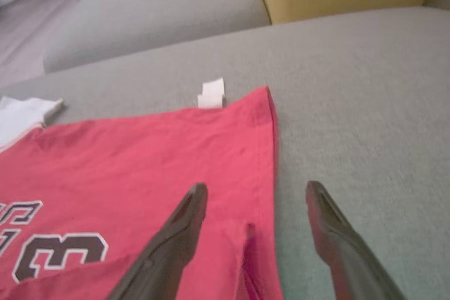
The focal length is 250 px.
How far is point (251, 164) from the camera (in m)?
0.208
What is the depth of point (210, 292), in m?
0.161
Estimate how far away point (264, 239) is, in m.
0.168
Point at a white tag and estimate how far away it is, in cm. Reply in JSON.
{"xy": [209, 102], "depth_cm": 26.5}
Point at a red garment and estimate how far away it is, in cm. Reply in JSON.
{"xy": [78, 193], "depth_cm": 22.3}
